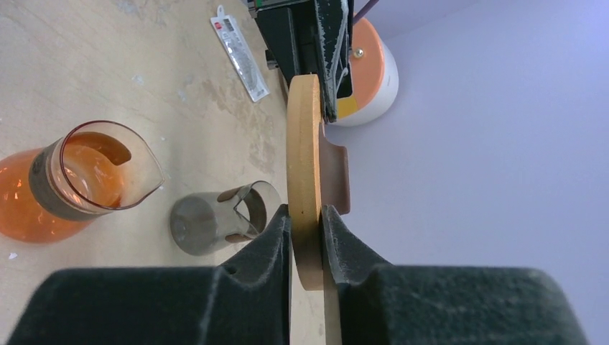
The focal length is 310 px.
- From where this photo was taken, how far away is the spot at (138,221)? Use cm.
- 37.8 centimetres
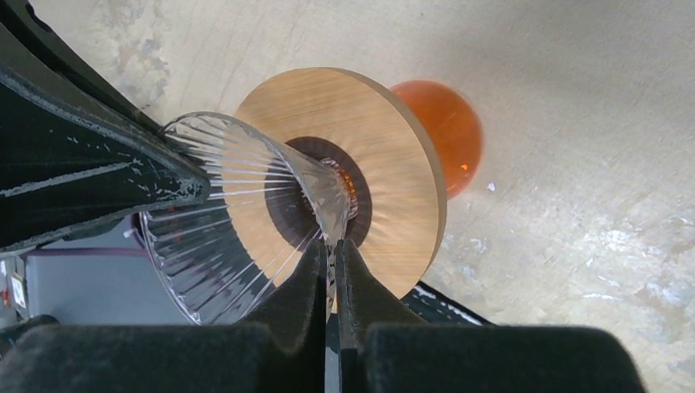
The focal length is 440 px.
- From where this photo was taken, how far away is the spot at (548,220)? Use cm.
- 29.4 centimetres
